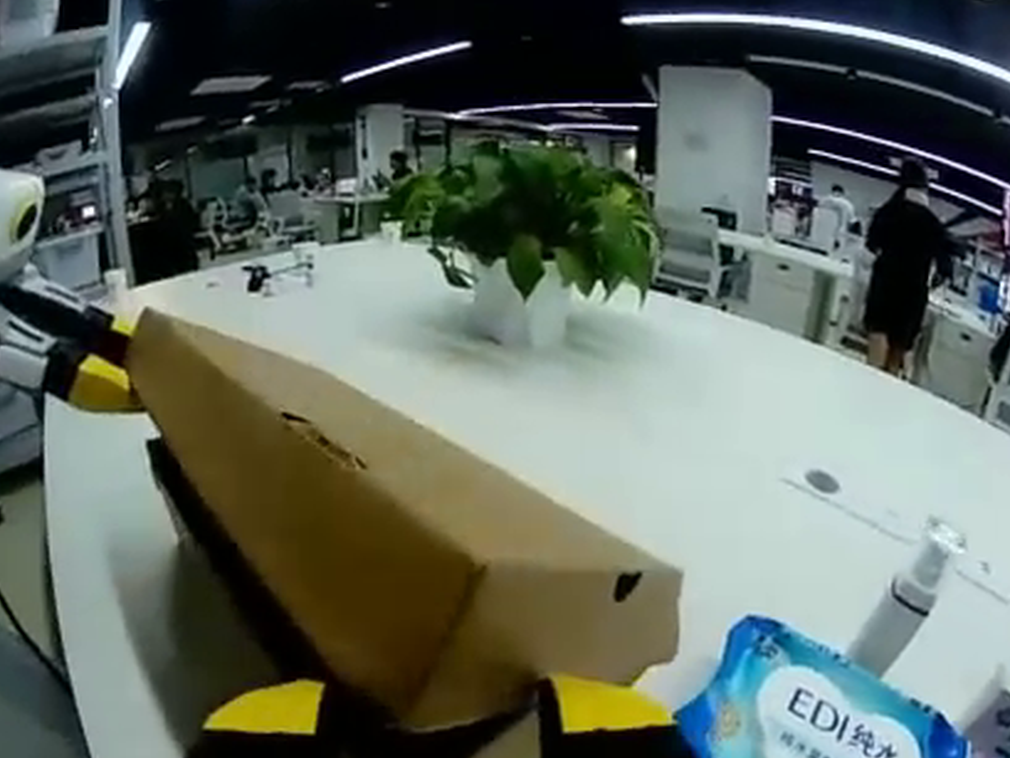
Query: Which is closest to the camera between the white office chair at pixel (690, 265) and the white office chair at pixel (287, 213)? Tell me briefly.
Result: Pretty sure it's the white office chair at pixel (690, 265).
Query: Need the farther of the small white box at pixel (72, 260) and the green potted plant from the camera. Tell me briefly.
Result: The farther one is the small white box.
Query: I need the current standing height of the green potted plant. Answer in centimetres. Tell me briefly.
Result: It stands 25.3 centimetres high.
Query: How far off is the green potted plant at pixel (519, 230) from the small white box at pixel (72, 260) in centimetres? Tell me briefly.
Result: 201.0 centimetres
